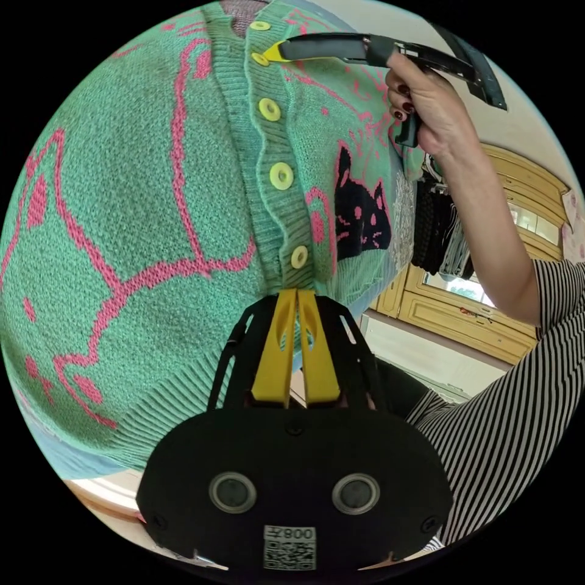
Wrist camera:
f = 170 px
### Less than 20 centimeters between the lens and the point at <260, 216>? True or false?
true

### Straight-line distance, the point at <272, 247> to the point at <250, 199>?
4 centimeters

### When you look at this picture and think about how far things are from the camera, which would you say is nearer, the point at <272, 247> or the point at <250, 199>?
the point at <250, 199>

